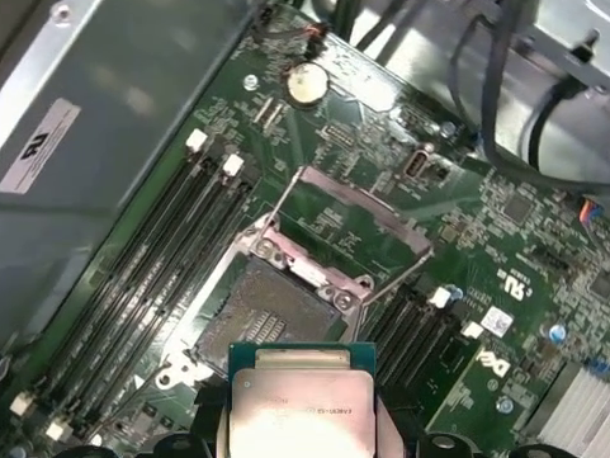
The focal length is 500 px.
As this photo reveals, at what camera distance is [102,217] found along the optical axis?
0.227 metres

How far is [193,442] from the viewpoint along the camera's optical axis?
0.105 metres

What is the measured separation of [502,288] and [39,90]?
0.765 feet

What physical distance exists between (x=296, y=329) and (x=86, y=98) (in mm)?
151

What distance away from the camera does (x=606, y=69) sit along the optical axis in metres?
0.178

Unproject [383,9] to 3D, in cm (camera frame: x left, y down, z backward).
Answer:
(-4.3, -12.0, -27.3)

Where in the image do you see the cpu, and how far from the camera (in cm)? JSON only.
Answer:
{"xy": [301, 428], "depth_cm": 14.8}

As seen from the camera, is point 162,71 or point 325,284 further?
point 325,284

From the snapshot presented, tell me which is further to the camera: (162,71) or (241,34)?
(241,34)

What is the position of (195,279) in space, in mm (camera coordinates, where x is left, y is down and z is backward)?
(55, 25, -250)

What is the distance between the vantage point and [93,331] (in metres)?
0.245

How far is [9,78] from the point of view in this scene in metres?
0.099

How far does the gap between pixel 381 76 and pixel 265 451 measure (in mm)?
186

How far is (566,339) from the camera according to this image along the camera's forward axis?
0.871ft

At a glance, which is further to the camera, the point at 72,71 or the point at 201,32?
the point at 201,32

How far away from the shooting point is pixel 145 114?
200mm

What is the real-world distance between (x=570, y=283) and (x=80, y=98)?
244 millimetres

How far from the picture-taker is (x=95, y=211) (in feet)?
0.703
